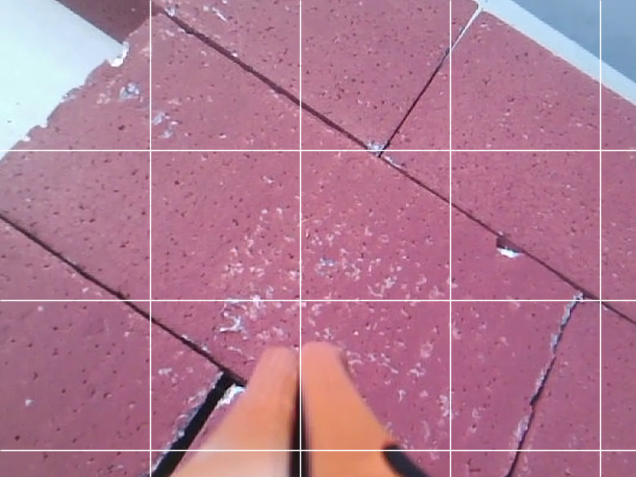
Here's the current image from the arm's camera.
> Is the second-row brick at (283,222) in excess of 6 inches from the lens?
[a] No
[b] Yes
b
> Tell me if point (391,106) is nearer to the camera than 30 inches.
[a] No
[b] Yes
b
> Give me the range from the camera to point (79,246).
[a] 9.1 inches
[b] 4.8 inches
a
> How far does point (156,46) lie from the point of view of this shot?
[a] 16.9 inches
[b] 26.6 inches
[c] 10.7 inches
c
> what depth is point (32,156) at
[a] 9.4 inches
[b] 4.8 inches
a
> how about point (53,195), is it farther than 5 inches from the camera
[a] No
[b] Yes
b
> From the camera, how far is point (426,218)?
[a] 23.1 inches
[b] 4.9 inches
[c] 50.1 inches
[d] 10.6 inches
d
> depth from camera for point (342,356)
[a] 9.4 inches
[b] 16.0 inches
a
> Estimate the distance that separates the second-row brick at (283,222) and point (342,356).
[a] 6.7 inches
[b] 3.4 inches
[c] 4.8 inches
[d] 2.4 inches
d
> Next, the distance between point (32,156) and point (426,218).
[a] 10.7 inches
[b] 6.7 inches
b
